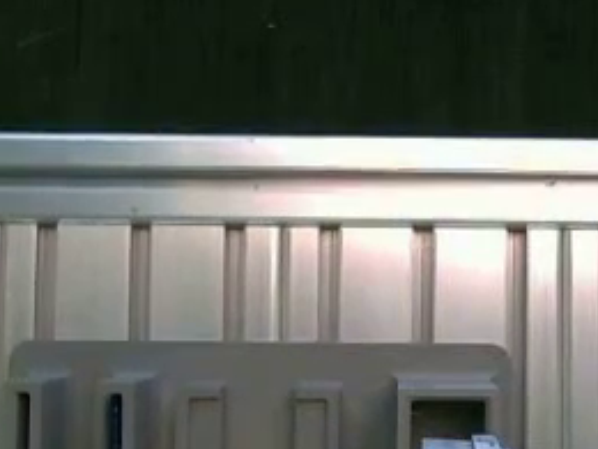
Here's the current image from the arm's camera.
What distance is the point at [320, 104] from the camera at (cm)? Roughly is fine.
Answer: 121 cm.
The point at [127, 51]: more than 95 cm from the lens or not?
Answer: Yes.
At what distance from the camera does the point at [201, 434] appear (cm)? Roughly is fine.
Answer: 37 cm.
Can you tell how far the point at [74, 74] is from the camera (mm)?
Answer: 1253 mm.
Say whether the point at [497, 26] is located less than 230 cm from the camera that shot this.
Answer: Yes.
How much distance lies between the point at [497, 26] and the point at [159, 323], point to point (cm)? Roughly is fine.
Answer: 91 cm.
